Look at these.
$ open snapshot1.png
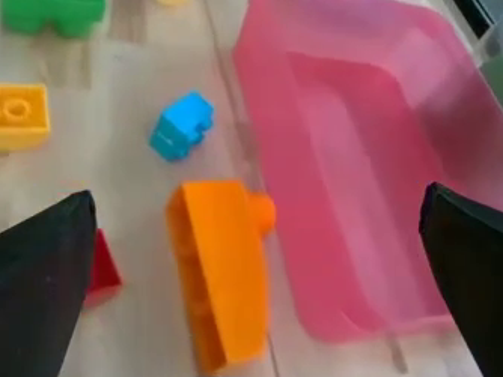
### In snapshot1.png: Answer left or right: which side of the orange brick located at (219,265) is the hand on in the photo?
Right

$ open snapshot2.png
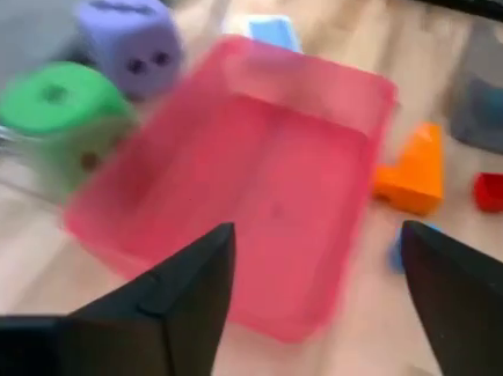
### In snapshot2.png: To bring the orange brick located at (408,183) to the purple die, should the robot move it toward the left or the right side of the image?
Left

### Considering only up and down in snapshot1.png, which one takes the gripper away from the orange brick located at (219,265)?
Up

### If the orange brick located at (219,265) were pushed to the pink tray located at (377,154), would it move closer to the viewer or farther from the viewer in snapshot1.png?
Farther

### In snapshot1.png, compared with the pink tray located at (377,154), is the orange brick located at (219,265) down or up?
Down

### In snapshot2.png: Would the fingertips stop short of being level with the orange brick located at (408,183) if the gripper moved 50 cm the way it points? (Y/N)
N

